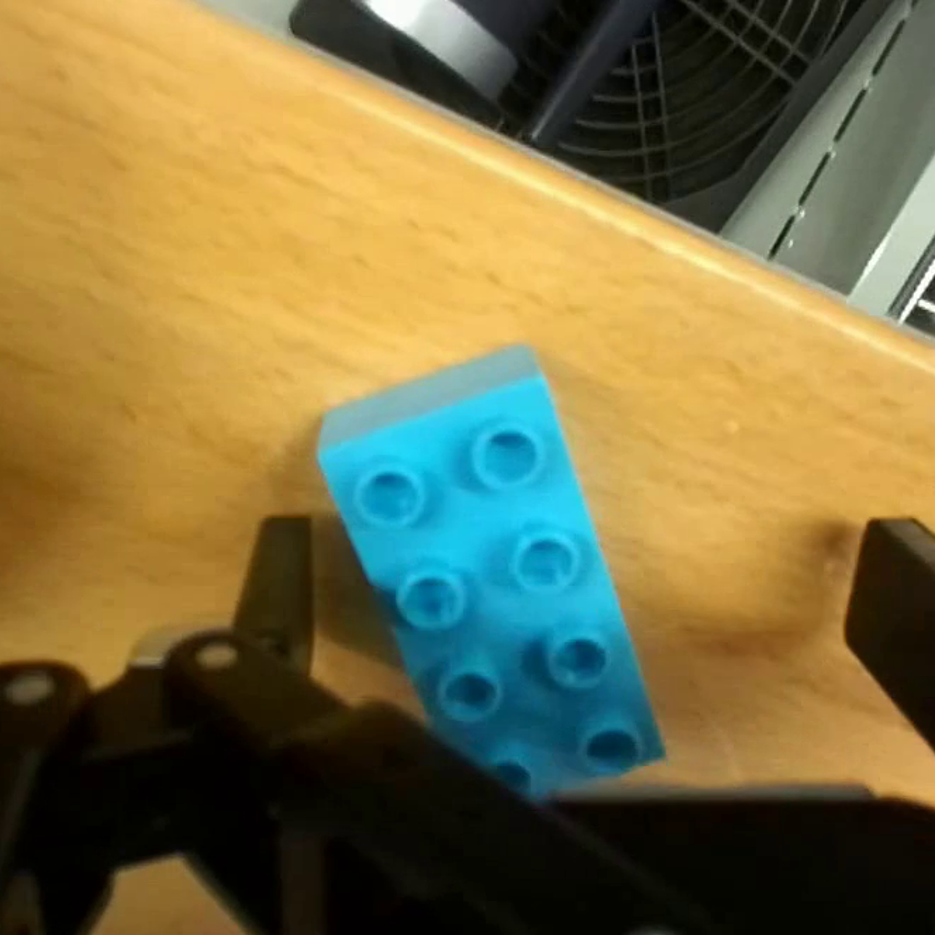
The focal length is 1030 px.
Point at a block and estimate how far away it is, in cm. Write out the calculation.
Position in the image: (448, 473)
Edge pixels: (388, 622), (599, 547)
Size in the image = √((599 − 388)² + (622 − 547)²) = 224 px
Actual size ≈ 3.5 cm
Depth = focal length × actual size ÷ size in the image = 1030 × 3.5 ÷ 224 = 16.1 cm
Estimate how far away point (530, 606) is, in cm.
16.1
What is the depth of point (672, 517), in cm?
17.5
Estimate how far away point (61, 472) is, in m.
0.174
